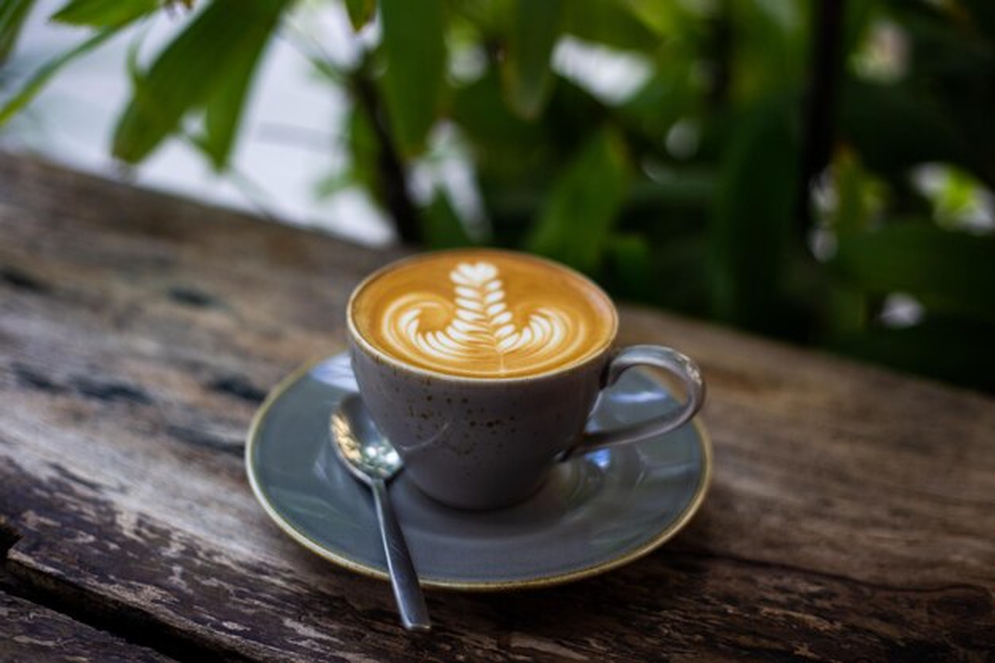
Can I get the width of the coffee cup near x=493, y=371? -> about 0.086 metres
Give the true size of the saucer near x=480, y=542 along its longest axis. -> about 0.152 metres
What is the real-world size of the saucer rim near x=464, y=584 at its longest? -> about 0.144 metres
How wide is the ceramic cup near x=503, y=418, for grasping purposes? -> about 0.087 metres
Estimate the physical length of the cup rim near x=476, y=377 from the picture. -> about 0.089 metres
